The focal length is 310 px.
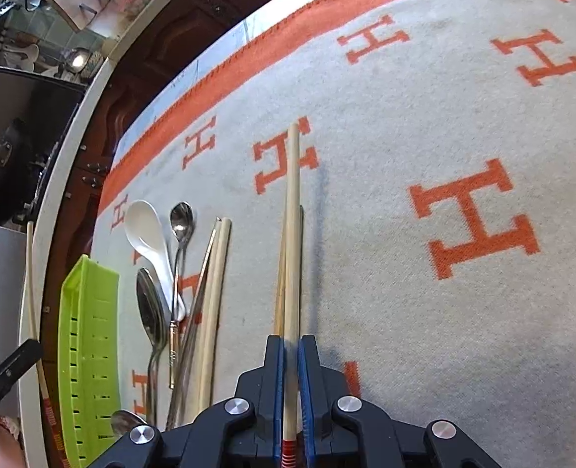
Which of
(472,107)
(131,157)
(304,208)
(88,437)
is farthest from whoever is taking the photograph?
(131,157)

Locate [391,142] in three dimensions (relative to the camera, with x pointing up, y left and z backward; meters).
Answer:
(0.047, -0.052, -0.143)

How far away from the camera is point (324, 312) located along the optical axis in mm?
137

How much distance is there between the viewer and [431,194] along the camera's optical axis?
0.402 feet

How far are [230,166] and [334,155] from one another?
9.0cm

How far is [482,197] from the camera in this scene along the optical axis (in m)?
0.11

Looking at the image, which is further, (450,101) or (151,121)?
(151,121)

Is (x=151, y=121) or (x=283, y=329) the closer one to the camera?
(x=283, y=329)

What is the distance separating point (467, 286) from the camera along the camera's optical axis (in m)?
0.10

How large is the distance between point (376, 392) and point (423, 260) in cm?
5.8

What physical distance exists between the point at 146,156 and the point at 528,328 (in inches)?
15.78

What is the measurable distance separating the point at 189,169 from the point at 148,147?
0.469 ft

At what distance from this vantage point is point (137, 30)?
63.5 cm

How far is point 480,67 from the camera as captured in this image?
0.399ft

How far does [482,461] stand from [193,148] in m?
0.29

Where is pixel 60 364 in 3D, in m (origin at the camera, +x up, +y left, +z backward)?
(-0.154, 0.291, -0.280)

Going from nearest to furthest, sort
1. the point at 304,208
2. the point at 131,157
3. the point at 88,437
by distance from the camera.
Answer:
1. the point at 304,208
2. the point at 88,437
3. the point at 131,157

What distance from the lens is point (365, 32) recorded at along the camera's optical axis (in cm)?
18.1

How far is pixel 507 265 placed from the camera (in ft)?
0.31

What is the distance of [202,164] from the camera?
0.812 feet

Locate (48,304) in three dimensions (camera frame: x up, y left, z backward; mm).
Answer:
(-111, 430, -410)

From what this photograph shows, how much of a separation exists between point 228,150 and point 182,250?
85 millimetres

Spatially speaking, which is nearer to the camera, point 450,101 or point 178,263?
point 450,101
